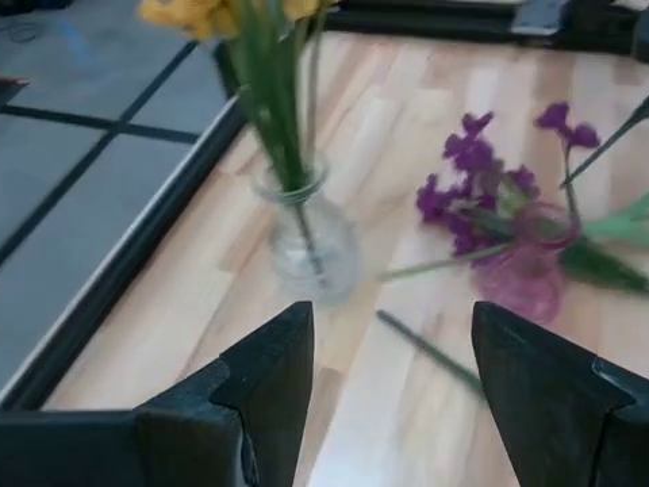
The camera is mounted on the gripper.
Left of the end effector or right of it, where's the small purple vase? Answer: Right.
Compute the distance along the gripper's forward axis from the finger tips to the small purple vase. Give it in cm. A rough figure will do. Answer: 18 centimeters.
